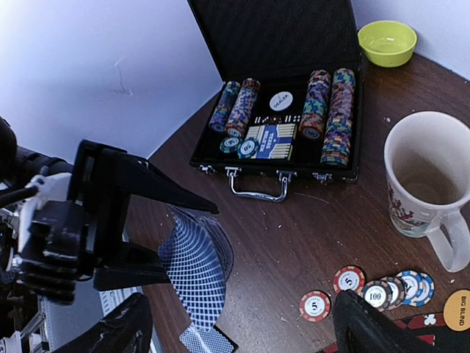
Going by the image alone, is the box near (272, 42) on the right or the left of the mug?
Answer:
left
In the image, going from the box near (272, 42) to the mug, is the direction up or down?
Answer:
down
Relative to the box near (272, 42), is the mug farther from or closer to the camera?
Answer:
closer
